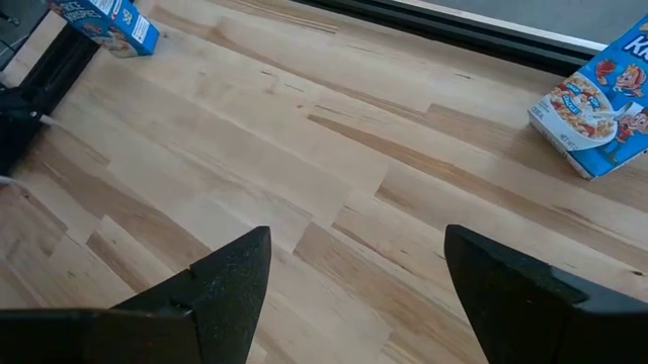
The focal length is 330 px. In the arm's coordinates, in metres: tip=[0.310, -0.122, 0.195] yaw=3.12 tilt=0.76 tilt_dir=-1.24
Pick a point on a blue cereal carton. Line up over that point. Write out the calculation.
Blue cereal carton: at (590, 115)
Spot straight below the gripper: (415, 278)
Error right in the image ≈ 0.144 m
Error up in the image ≈ 0.112 m
Image right, in the arm's axes = (cos(yaw), sin(yaw)) = (cos(3.12), sin(3.12)) = (-1.000, 0.022)
Image up, in the arm's axes = (-sin(yaw), cos(yaw)) = (-0.022, -1.000)
Move = error right · image right + error up · image up = 0.144 · (-1.000, 0.022) + 0.112 · (-0.022, -1.000) = (-0.146, -0.109) m
New position = tip + move = (0.310, -0.122) + (-0.146, -0.109) = (0.164, -0.231) m
Length of the move = √((-0.146)² + (-0.109)²) = 0.182 m
Lined up before moving (within 0.02 m)? 0.182 ≥ 0.02, so no
